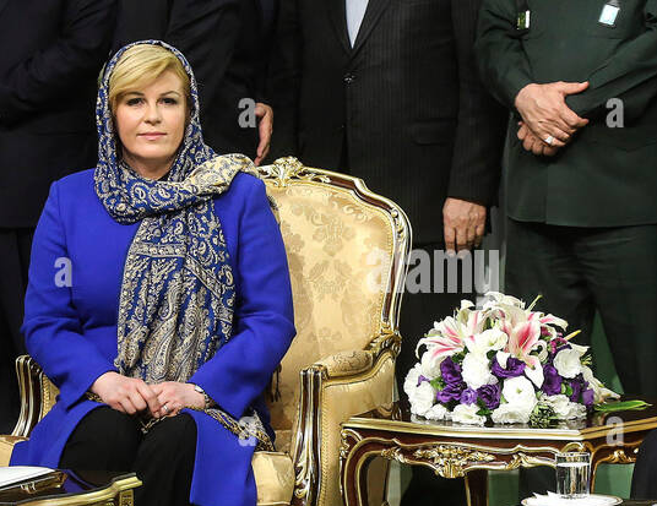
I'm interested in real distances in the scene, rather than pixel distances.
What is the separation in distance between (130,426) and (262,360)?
50 centimetres

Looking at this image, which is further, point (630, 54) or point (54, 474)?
point (630, 54)

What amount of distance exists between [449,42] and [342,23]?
1.03 ft

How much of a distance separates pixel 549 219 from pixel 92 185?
1.51 metres

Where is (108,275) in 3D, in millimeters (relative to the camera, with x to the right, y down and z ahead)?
(-529, 53, 9846)

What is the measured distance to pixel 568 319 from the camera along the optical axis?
11181 mm

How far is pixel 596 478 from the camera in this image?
12.1 meters

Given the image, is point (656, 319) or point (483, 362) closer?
point (483, 362)

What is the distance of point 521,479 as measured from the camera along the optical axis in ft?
39.1

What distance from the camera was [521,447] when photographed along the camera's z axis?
29.8ft

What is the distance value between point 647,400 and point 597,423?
1.16 metres

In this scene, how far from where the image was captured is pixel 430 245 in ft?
37.5

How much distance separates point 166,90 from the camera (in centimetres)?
976

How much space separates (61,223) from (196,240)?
359mm

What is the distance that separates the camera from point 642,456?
849cm

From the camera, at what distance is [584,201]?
10881mm

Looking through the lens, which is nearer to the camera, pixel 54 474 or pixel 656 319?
pixel 54 474

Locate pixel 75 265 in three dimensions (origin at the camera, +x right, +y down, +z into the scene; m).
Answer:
(-0.61, 0.03, 9.89)

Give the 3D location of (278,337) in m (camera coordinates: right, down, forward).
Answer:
(-0.12, 0.20, 9.82)

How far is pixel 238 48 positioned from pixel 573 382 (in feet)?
8.25

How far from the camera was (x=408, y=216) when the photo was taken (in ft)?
37.5
